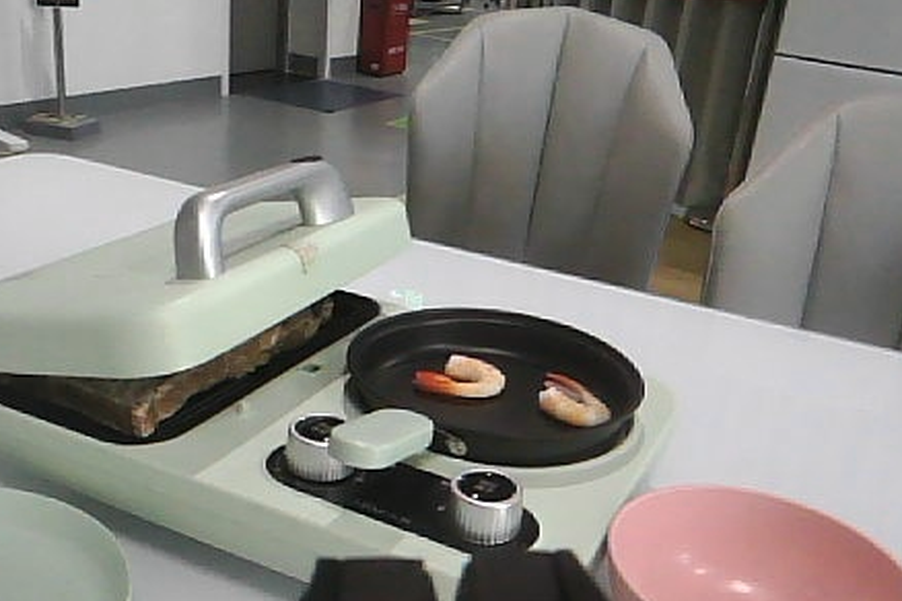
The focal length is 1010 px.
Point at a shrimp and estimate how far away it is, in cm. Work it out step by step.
Location: (466, 377)
Edge pixels: (417, 371), (503, 380)
Size in pixels = √((503 − 417)² + (380 − 371)²) = 86 px
Actual size ≈ 5.0 cm
Depth = focal length × actual size ÷ size in pixels = 1010 × 5.0 ÷ 86 = 58.7 cm
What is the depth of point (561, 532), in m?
0.449
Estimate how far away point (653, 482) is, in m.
0.616
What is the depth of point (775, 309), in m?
1.280
